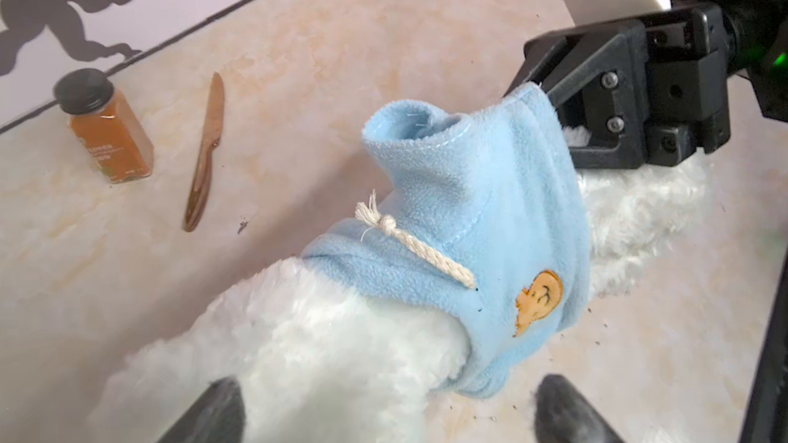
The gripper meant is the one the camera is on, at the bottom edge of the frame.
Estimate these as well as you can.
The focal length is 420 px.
I'm teleoperating. How do I nudge the gripper in its own frame to get to the blue fabric at (484,197)? Use a full sentence.
=> The move is 4.2 cm right, 0.2 cm up and 8.2 cm forward.
Tool tip moves 80 cm along its heading. Still short of the copper knife at (213,119) afterwards? (yes/no)
=> No
Looking at the image, how far left or right of the fingertips is the copper knife at (213,119)? Tell me briefly.
=> Close to 19.2 cm left.
